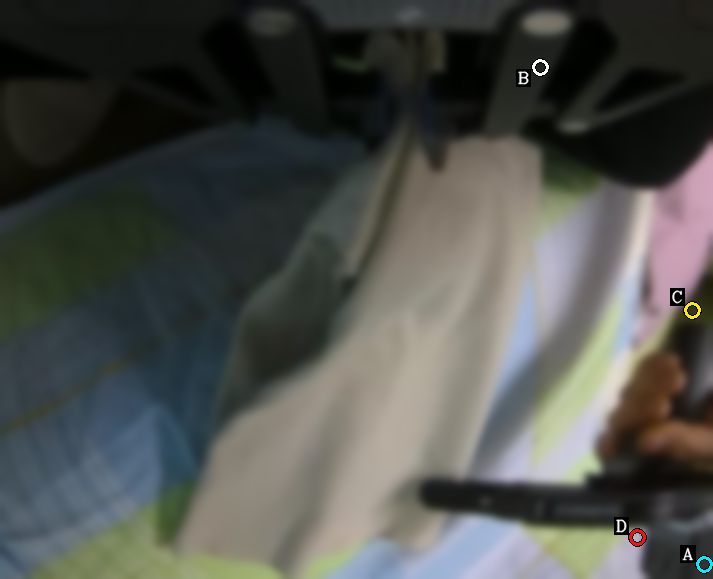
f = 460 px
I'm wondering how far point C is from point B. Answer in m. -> The distance is about 0.954 m.
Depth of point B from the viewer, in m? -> Looks like 0.064 m.
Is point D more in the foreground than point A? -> nope
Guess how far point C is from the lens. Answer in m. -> The camera is 0.776 m from point C.
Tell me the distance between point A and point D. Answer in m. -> Close to 0.449 m.
